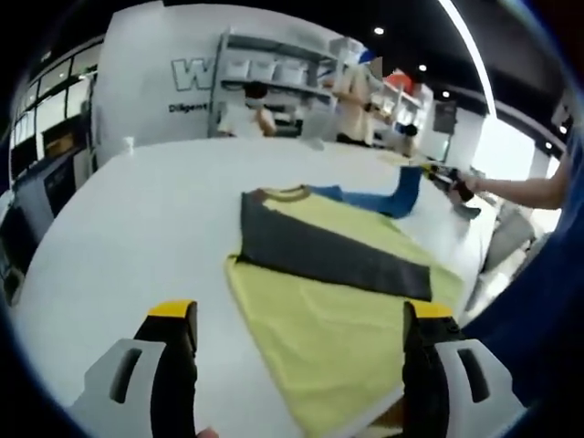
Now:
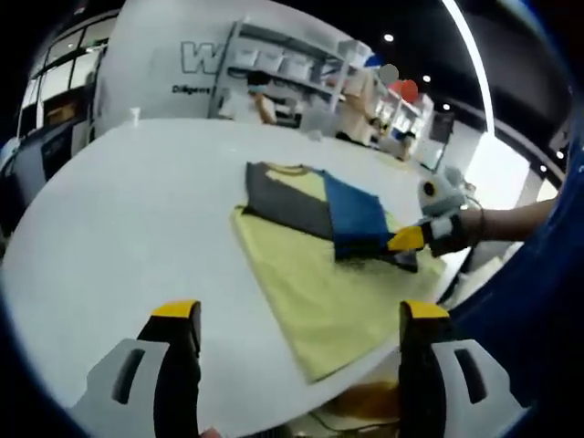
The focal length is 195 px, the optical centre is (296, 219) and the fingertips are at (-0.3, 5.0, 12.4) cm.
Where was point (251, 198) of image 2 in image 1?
[245, 243]
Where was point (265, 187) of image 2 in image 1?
[261, 224]
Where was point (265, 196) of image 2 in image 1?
[261, 236]
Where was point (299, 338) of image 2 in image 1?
[299, 404]
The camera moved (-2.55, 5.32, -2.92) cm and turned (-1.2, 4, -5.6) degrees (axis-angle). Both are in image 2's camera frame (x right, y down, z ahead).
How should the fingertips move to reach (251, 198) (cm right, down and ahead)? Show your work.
Same point in image 1: (245, 243)
Lens distortion: small
With the camera's turn undone = (245, 243) rotated by (1.2, -4, 5.6) degrees = (228, 233)
Parallax in y = 233 - 198 = 35 px
Pixels from centre = 233 - 219 = 14 px
Depth = (focal length * move down - pixels from centre * move ahead) / parallax = (195 * 5.32 - 14 * (-2.92)) / 35 = (1037.4 - (-40.88)) / 35 = 1078.28 / 35 = 30.8 cm
Right of the camera ~ -7.3 cm
Down from the camera ~ -3.4 cm
Offset = (right, down, depth) - fingertips = (-7.3, -3.4, 30.8) - (-0.3, 5.0, 12.4) = (-7.0, -8.4, 18.4) cm
Would the fingertips close on that exact spot? no
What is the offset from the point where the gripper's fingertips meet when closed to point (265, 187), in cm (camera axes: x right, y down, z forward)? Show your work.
Same point in image 1: (261, 224)
Lens distortion: small
With the camera's turn undone = (261, 224) rotated by (1.2, -4, 5.6) degrees = (247, 216)
Parallax in y = 216 - 187 = 29 px
Pixels from centre = 216 - 219 = -3 px
Depth = (focal length * move down - pixels from centre * move ahead) / parallax = (195 * 5.32 - (-3) * (-2.92)) / 29 = (1037.4 - 8.76) / 29 = 1028.64 / 29 = 35.5 cm
Right of the camera ~ -5.7 cm
Down from the camera ~ -6.0 cm
Offset = (right, down, depth) - fingertips = (-5.7, -6.0, 35.5) - (-0.3, 5.0, 12.4) = (-5.4, -11.0, 23.1) cm
Would the fingertips close on that exact spot? no
